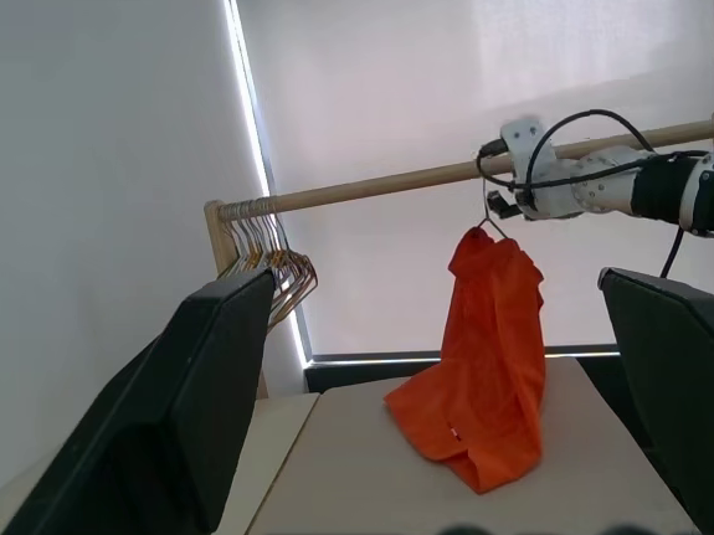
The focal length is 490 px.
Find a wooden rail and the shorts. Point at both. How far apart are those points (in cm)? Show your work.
Wooden rail: at (405, 183), depth ≈ 77.8 cm
Shorts: at (481, 371), depth ≈ 66.2 cm
Difference across the image ≈ 29.1 cm
Depth difference = 77.8 - 66.2 = 11.6 cm
Straight-line distance = √(difference across the image² + depth difference²) = √(29.1² + 11.6²) = 31.3 cm
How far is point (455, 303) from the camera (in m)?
0.714
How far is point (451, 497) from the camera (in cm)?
48.2
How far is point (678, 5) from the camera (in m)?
1.178
